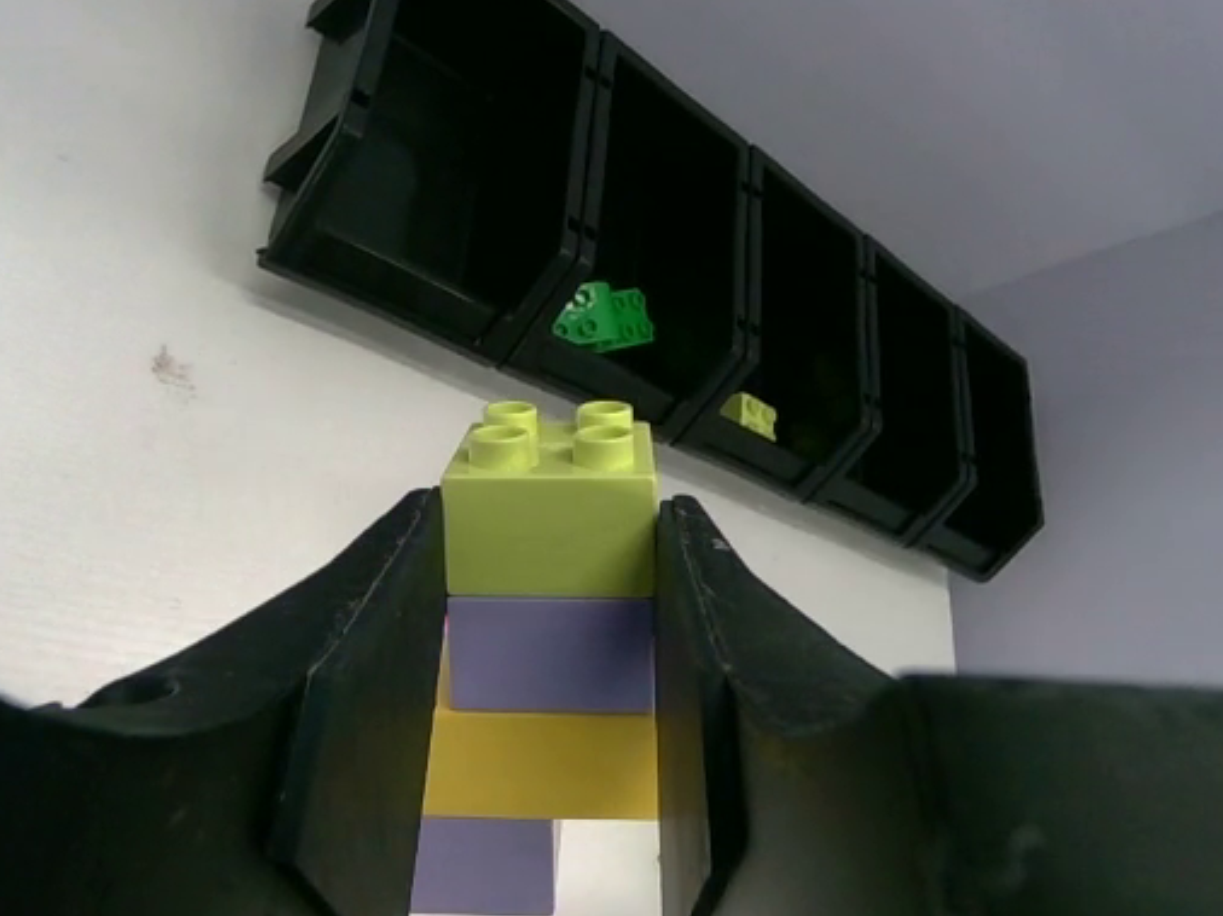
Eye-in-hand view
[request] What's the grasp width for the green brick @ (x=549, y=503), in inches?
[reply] around 1.2 inches
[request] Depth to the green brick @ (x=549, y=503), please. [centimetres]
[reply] around 13.7 centimetres
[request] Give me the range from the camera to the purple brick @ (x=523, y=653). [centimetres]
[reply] around 14.2 centimetres
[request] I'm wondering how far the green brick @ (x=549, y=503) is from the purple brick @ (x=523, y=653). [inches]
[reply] around 1.0 inches
